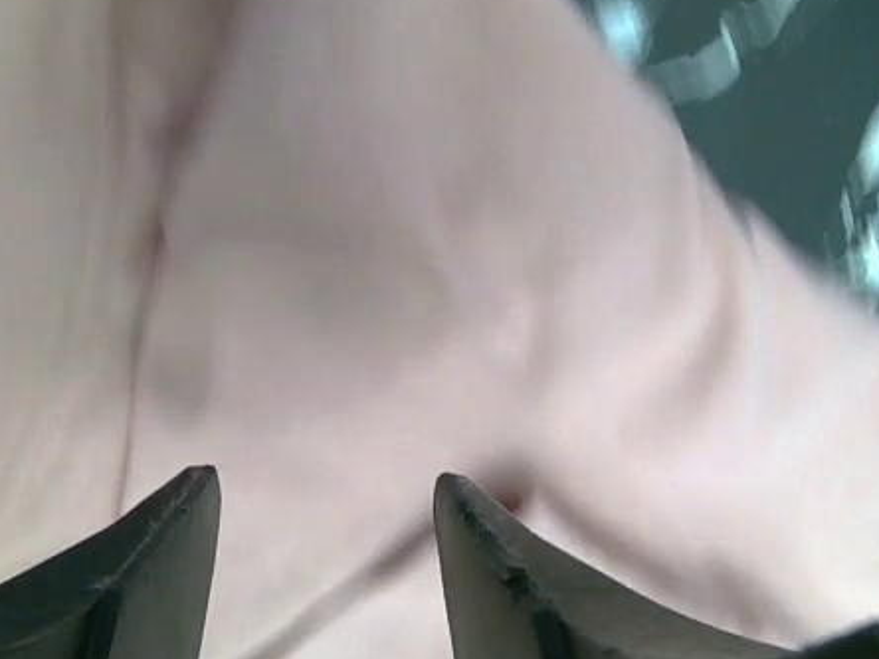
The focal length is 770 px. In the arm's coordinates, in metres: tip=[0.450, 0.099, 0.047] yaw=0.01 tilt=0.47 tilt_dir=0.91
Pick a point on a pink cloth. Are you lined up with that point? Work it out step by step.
Pink cloth: at (448, 252)
Spot straight below the gripper: (285, 411)
Gap right in the image ≈ 0.036 m
Gap up in the image ≈ 0.036 m
Image right, in the arm's axes = (cos(yaw), sin(yaw)) = (cos(0.01), sin(0.01)) = (1.000, 0.010)
Image up, in the arm's axes = (-sin(yaw), cos(yaw)) = (-0.010, 1.000)
Move = gap right × image right + gap up × image up = 0.036 × (1.000, 0.010) + 0.036 × (-0.010, 1.000) = (0.036, 0.036) m
Goal = tip + move = (0.450, 0.099) + (0.036, 0.036) = (0.486, 0.135) m
Length of the move = √(0.036² + 0.036²) = 0.051 m
Lined up (within 0.02 m)? 0.051 ≥ 0.02, so no
